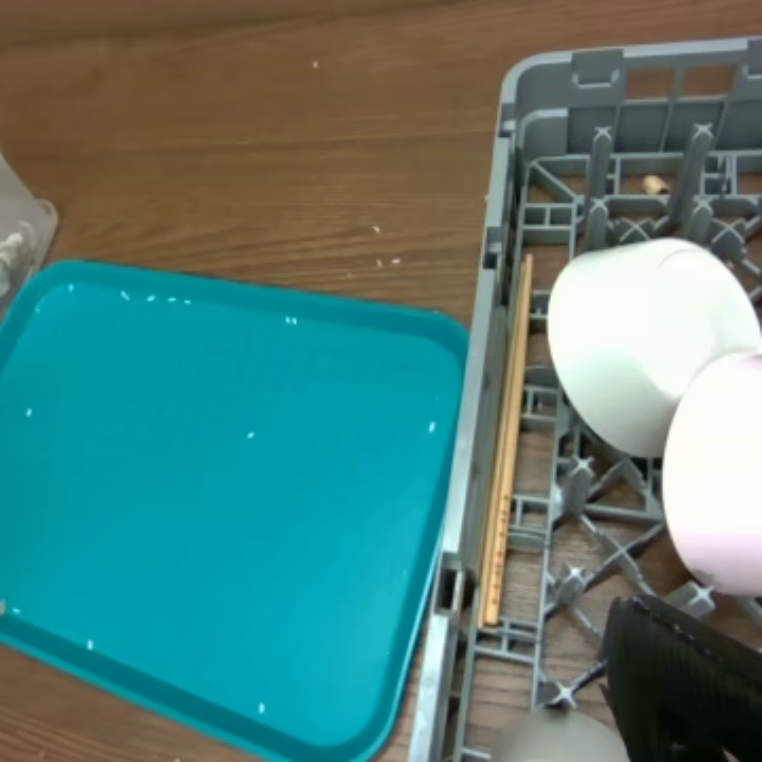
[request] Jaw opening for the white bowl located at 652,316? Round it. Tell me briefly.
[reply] roughly 11 cm
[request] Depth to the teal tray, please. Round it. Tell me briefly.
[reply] Maybe 49 cm.
